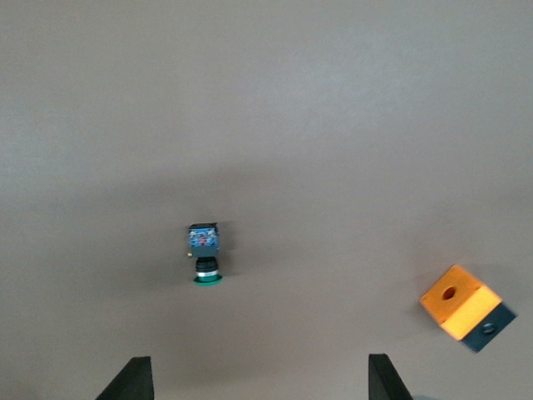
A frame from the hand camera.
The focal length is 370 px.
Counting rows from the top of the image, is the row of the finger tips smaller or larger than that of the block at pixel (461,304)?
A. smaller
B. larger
B
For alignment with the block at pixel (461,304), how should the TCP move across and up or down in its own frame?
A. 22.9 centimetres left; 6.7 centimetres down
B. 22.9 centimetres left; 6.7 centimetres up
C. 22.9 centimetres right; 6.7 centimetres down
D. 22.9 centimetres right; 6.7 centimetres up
C
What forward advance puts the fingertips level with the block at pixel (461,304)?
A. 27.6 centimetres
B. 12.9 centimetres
A
